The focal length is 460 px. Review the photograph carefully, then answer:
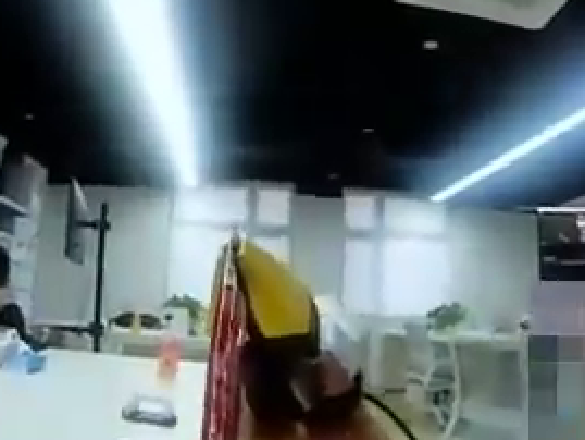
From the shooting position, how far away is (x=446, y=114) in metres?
3.663

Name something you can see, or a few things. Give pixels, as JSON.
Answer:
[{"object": "coffee pouch", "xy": [220, 397]}]

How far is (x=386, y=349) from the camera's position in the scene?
4.963m

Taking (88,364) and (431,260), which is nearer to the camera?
(88,364)

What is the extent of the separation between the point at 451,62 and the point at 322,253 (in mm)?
3247

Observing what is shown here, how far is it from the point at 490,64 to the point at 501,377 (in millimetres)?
2157

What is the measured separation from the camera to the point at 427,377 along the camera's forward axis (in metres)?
3.781

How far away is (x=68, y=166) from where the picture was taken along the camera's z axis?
489.9 centimetres

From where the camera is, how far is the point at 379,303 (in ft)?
18.255

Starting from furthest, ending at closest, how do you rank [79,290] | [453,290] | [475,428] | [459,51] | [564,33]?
1. [453,290]
2. [79,290]
3. [459,51]
4. [564,33]
5. [475,428]

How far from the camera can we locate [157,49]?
2.651m

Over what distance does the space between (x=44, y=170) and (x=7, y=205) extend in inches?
44.51

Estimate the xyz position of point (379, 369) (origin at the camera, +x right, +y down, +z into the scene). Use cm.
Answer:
(103.6, 169.6, 504.8)

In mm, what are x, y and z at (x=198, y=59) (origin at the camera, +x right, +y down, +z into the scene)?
(-623, -1110, 2993)

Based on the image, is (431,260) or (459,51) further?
(431,260)

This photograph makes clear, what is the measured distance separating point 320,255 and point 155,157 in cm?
232.5

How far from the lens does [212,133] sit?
4.184m

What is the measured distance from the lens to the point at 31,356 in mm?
1167
